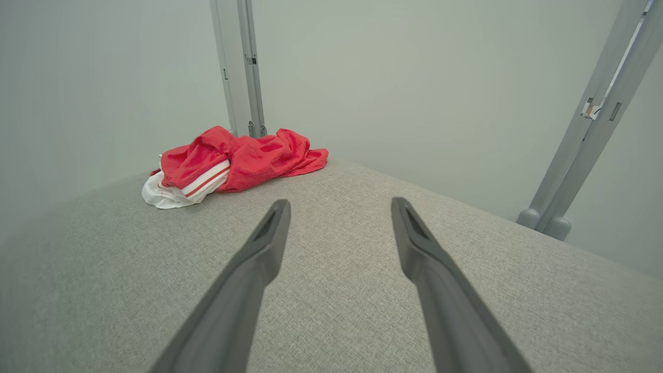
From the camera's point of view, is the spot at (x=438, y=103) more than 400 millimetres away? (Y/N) Y.
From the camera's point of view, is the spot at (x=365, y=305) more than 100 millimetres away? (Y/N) Y.
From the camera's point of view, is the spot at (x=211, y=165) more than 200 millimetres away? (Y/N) Y.
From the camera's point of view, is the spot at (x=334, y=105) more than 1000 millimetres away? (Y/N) N.
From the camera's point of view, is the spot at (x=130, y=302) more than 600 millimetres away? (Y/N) N.
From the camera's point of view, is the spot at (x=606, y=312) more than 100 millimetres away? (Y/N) Y.
